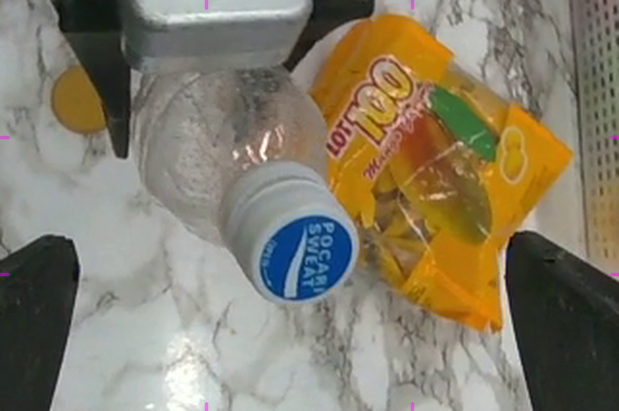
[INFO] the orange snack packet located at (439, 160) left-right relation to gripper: right
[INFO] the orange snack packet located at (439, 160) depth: 0.440 metres
